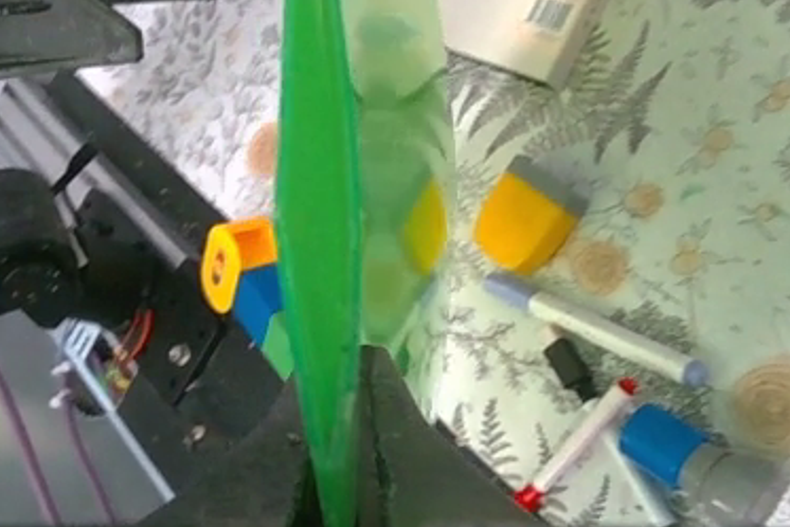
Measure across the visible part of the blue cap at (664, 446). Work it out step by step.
Actual size ≈ 2.8 cm
Opposite edges: (628, 423), (685, 460)
Apparent size = √((685 − 628)² + (460 − 423)²) = 68 px
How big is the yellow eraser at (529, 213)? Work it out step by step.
Actual size ≈ 5.2 cm
Opposite edges: (496, 263), (554, 178)
Apparent size = √((554 − 496)² + (263 − 178)²) = 103 px
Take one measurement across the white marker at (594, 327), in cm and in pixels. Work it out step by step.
Actual size ≈ 12.3 cm
Opposite edges: (486, 277), (708, 381)
Apparent size = √((708 − 486)² + (381 − 277)²) = 245 px
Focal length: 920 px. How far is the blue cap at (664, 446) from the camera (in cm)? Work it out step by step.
Distance from the camera = focal length × actual size ÷ apparent size = 920 × 2.8 ÷ 68 = 37.9 cm
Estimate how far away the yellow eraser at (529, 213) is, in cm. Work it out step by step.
Distance from the camera = focal length × actual size ÷ apparent size = 920 × 5.2 ÷ 103 = 46.4 cm
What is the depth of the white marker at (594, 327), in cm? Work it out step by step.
Distance from the camera = focal length × actual size ÷ apparent size = 920 × 12.3 ÷ 245 = 46.2 cm
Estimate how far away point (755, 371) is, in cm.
40.2
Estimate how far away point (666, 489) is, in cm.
41.2
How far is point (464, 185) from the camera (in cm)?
51.8
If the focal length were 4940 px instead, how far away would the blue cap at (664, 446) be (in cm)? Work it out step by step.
Distance from the camera = focal length × actual size ÷ apparent size = 4940 × 2.8 ÷ 68 = 203.4 cm
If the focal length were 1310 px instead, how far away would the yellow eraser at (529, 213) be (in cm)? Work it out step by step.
Distance from the camera = focal length × actual size ÷ apparent size = 1310 × 5.2 ÷ 103 = 66.1 cm
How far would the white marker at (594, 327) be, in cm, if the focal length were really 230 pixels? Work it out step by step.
Distance from the camera = focal length × actual size ÷ apparent size = 230 × 12.3 ÷ 245 = 11.5 cm
